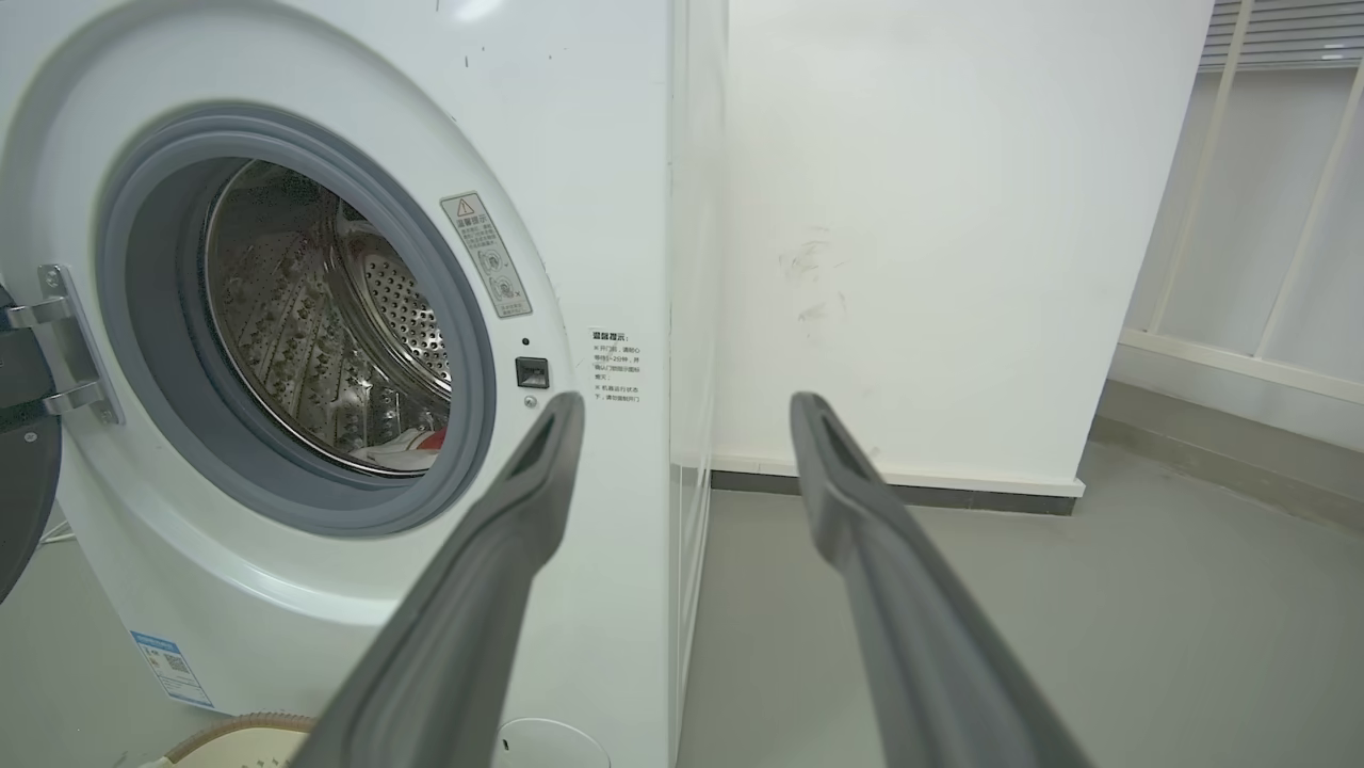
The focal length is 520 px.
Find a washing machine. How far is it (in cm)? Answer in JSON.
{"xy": [277, 238], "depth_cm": 66.6}
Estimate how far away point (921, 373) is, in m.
0.94
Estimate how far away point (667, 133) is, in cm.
28.3
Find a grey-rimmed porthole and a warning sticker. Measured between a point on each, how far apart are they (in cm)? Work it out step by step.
Grey-rimmed porthole: pixel (291, 305), depth: about 69.4 cm
Warning sticker: pixel (466, 211), depth: about 33.2 cm
Difference across the image: about 38.5 cm
Depth difference = 69.4 - 33.2 = 36.2 cm
Straight-line distance = sqrt(difference across the image^2 + depth difference^2) = sqrt(38.5^2 + 36.2^2) = 52.8 cm
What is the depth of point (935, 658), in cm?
6.2
